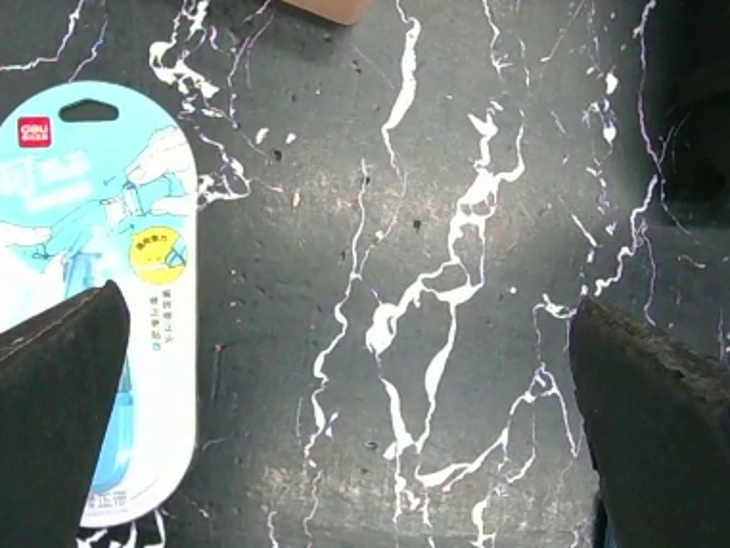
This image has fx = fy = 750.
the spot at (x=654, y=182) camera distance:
32.9 centimeters
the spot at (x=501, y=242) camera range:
31.7 centimeters
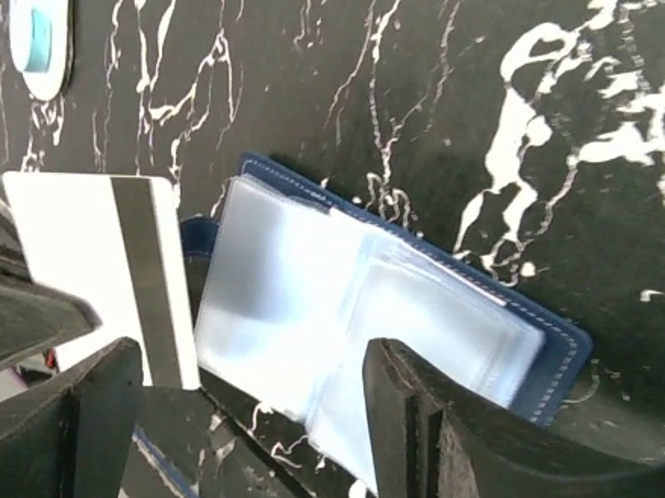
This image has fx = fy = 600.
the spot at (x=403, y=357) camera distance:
12.6 centimeters
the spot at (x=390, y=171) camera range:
22.6 centimeters
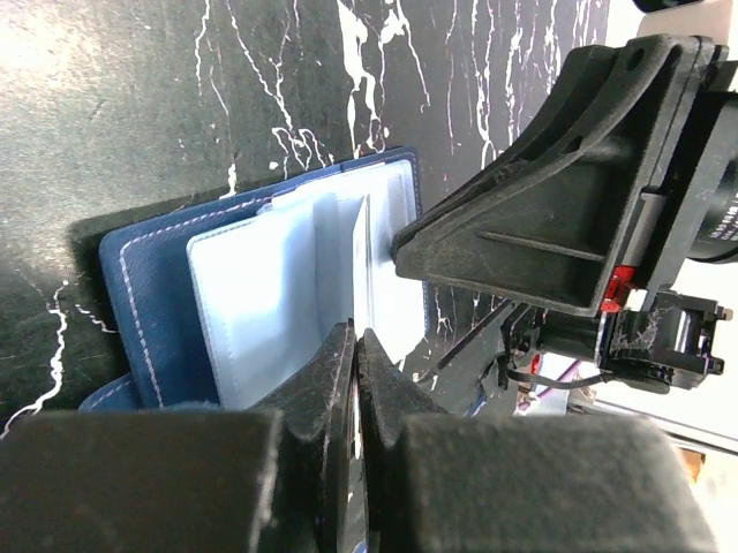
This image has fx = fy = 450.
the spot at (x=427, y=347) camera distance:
27.8 centimeters
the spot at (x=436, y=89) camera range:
23.9 centimeters
